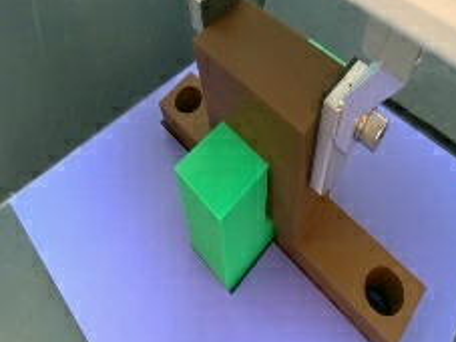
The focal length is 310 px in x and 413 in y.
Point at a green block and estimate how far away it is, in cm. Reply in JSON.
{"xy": [221, 180], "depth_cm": 13.6}
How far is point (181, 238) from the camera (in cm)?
18.2
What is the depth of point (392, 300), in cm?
16.5
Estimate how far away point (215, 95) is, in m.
0.141
